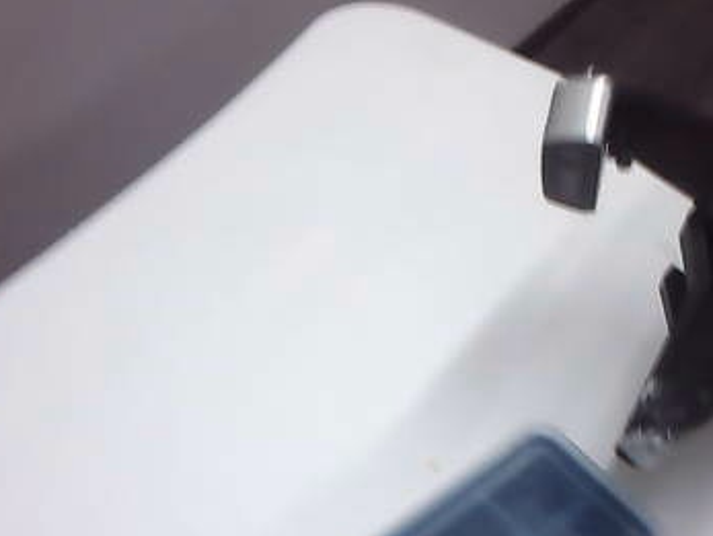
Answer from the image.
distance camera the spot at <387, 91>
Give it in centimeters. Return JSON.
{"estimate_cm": 55.7}
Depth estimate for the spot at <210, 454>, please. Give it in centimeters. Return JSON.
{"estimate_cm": 36.7}
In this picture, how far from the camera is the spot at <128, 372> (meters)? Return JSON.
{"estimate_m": 0.396}
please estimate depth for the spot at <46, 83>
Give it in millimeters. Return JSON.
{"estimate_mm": 818}
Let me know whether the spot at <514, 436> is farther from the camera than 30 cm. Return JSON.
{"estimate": true}
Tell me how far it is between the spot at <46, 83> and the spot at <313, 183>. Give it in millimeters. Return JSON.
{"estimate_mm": 414}
